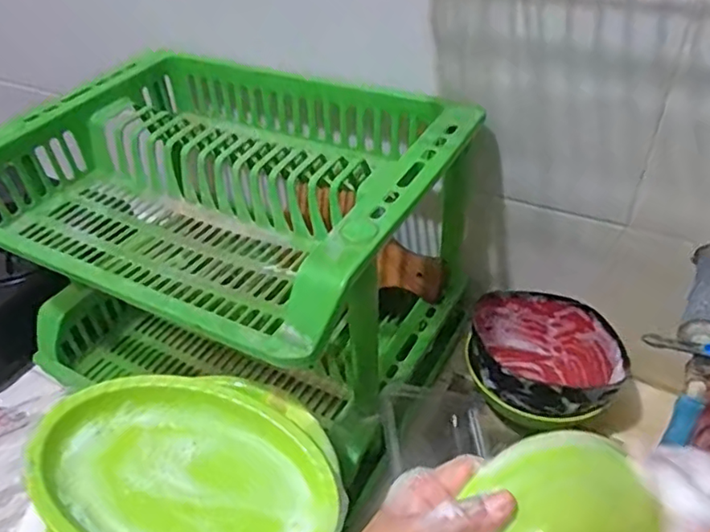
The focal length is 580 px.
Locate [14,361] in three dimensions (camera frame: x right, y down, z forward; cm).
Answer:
(-49.8, 14.0, 84.2)

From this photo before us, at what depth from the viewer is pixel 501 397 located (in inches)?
25.32

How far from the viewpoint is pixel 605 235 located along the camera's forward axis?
67.9 cm

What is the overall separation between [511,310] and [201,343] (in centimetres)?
44.4

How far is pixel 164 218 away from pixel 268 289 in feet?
0.65

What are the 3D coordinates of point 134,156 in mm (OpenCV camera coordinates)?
(-272, -135, 713)

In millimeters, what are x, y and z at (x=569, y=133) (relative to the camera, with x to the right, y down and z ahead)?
(228, -142, 627)

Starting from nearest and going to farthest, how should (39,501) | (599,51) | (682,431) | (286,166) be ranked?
1. (39,501)
2. (682,431)
3. (599,51)
4. (286,166)

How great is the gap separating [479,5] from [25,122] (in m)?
0.53

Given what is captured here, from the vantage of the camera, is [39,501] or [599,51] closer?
[39,501]

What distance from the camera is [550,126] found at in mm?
632

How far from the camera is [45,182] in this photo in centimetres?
69.4

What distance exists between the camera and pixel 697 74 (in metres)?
0.54

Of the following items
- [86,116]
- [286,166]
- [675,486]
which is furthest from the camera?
[86,116]

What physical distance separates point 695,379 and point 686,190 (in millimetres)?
213

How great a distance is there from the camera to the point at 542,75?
60.5 cm

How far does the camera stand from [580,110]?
607 mm

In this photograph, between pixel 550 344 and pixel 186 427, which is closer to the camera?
pixel 186 427

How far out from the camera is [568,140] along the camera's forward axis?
0.63 m

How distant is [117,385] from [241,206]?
0.24 meters

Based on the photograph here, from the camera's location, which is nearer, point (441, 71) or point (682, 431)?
point (682, 431)

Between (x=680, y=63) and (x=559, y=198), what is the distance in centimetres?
18.4

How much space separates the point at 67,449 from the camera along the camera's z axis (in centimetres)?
48.5
